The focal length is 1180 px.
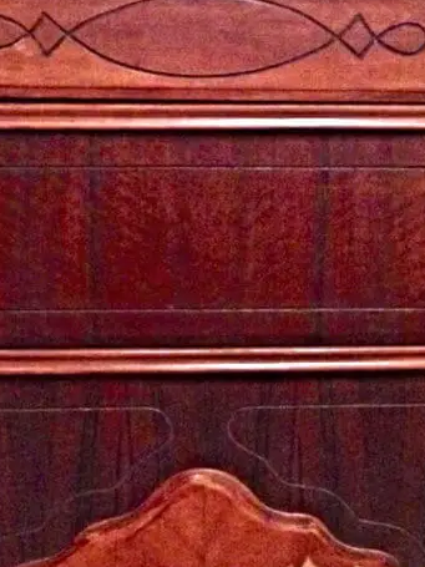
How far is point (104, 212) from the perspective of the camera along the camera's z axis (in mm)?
1267

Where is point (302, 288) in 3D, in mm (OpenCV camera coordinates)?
(99, 6, 1297)

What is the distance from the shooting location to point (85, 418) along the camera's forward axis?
131 cm

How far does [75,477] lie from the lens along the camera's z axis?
4.35ft

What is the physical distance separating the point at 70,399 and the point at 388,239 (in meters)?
0.39

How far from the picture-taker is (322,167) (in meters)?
1.27

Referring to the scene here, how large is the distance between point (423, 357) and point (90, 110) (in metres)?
0.46

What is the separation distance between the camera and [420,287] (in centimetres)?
130

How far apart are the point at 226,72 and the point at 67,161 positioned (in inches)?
7.6

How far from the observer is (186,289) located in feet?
4.23

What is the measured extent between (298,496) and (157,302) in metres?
0.28

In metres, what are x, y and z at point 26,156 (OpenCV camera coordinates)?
(-0.20, -0.14, 1.25)

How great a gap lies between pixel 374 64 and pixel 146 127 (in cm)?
25

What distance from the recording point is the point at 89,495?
4.36 ft

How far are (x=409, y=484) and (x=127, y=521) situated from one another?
12.8 inches

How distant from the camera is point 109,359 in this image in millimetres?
1293

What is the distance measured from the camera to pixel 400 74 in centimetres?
125

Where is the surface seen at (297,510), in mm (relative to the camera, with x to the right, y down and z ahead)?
(97, 261, 1349)
